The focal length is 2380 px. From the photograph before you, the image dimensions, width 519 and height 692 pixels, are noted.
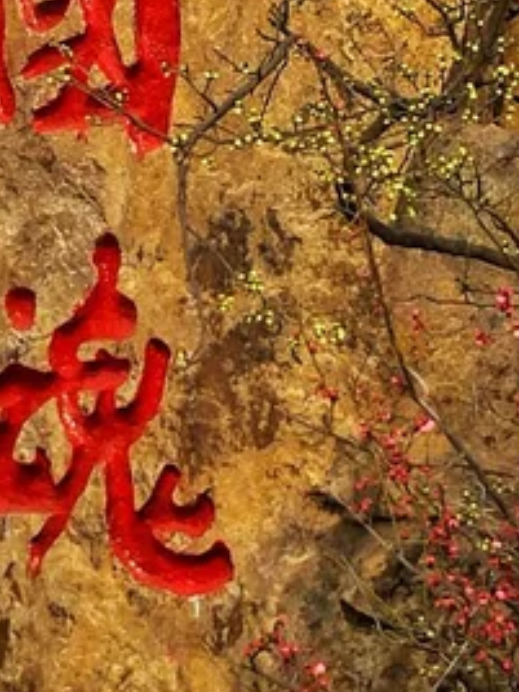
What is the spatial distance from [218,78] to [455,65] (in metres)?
0.59

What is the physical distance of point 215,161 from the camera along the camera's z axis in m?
5.69

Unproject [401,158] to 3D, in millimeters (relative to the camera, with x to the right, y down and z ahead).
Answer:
(328, -432, 5477)

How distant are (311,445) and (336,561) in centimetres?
27

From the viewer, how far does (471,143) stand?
5.61 metres

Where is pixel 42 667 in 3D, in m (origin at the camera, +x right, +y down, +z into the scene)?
(-0.52, 0.78, 5.84)

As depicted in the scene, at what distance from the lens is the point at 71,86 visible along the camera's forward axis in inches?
231

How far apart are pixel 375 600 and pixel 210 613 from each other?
0.45 m

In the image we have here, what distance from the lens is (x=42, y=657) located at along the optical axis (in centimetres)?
584

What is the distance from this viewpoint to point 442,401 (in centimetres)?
561

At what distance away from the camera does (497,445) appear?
5567mm

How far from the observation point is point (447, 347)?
5.58 metres

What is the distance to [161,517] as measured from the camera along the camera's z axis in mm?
5710

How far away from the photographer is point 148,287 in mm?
5766

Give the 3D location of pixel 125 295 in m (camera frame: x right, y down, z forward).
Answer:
(-0.33, -0.12, 5.80)

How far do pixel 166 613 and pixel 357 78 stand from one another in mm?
1337

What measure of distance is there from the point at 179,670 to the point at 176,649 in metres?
0.05

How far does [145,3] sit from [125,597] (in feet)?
4.73
